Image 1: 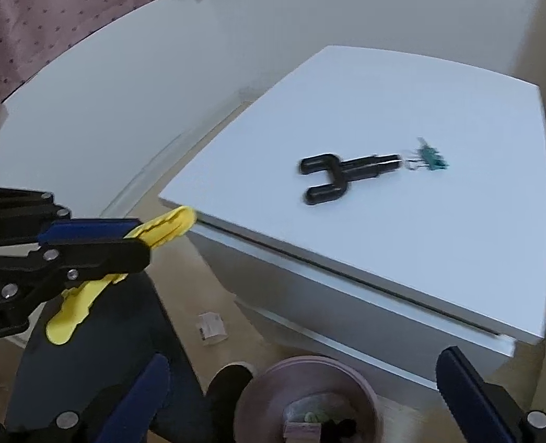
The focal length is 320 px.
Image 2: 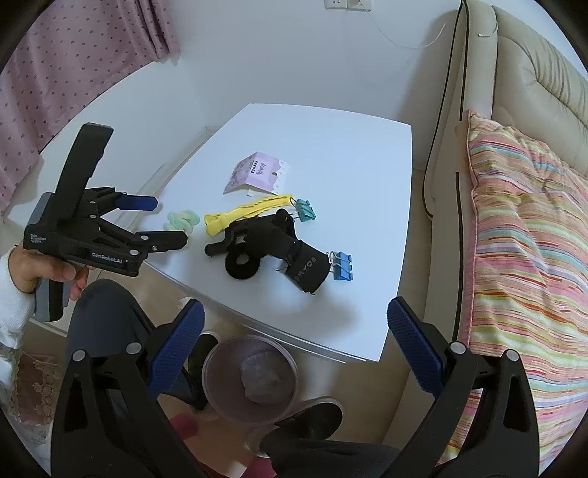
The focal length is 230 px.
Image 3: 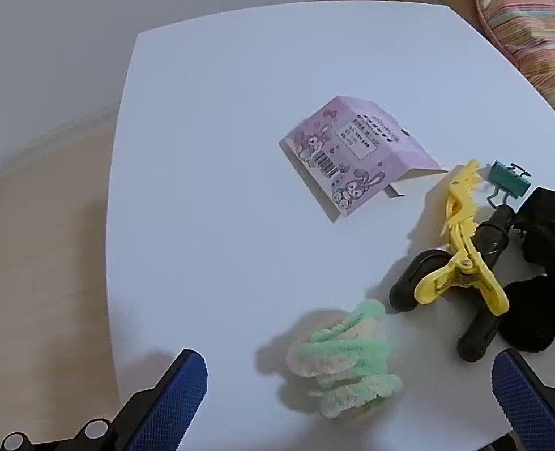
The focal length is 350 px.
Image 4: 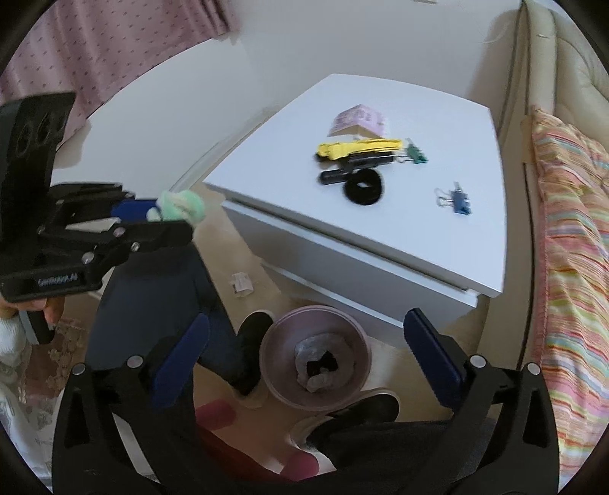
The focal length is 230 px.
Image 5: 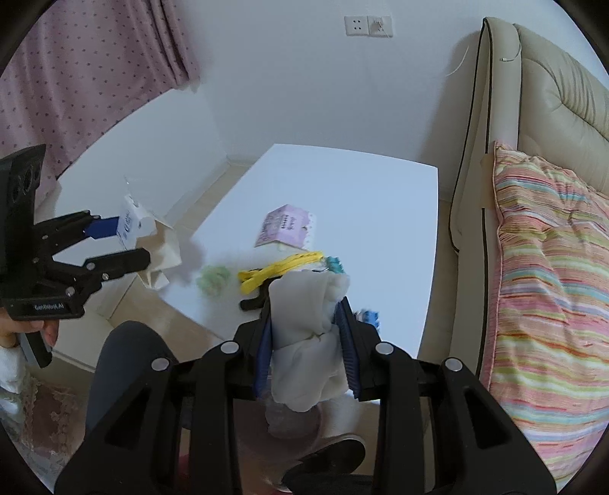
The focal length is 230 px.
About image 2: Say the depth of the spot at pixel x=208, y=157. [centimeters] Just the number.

33.9

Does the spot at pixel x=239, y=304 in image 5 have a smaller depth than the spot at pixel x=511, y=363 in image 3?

no

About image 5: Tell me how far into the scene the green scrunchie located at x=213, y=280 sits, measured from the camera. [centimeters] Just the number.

28.7

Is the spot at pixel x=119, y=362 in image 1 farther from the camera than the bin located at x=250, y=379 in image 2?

no

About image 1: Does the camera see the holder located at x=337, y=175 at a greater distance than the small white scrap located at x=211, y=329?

no

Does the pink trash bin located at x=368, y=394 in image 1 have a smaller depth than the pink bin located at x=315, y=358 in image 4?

yes

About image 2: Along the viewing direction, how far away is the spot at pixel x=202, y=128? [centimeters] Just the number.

125.4

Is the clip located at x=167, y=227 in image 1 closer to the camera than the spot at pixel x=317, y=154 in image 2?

yes

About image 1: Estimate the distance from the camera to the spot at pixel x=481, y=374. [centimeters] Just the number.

22.2

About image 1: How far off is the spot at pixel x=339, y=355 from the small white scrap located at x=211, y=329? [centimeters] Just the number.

39.8

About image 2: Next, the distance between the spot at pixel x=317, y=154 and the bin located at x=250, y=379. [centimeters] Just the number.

58.9

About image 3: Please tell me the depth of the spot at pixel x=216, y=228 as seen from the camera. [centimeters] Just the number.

17.1

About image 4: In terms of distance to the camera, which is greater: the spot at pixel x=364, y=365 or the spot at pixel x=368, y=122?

spot at pixel x=364, y=365

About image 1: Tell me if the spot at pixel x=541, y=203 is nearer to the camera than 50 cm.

yes

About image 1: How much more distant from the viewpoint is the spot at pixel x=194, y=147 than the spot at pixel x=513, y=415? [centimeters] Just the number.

126.8

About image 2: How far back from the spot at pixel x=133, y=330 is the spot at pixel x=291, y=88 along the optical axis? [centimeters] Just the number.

61.1

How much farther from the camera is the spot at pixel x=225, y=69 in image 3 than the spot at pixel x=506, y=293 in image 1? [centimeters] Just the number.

7.8

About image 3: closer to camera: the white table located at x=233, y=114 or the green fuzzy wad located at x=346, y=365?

green fuzzy wad

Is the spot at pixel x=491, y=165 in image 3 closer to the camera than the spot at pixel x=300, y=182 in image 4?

yes

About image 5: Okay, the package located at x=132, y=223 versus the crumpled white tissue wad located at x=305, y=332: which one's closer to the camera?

crumpled white tissue wad

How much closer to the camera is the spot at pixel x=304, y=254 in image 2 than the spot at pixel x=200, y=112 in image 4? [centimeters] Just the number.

77.4

